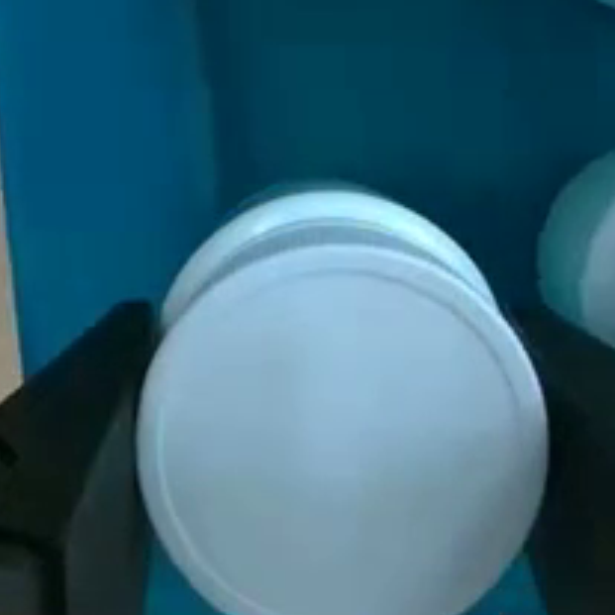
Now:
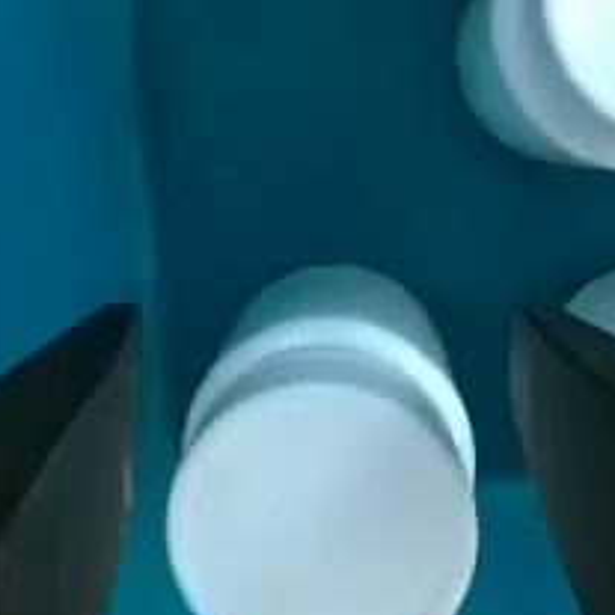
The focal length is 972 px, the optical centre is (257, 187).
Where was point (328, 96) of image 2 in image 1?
out of view
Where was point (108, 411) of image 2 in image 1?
on the gripper
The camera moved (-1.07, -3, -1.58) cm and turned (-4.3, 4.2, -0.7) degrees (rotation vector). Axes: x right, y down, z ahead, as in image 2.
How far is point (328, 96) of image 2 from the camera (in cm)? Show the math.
Same point in image 1: out of view, so can't triangulate
Depth by eye ~ 18.1 cm
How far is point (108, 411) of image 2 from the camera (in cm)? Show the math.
Same point in image 1: it moves with the camera, so can't triangulate
Depth by eye ~ 9.0 cm
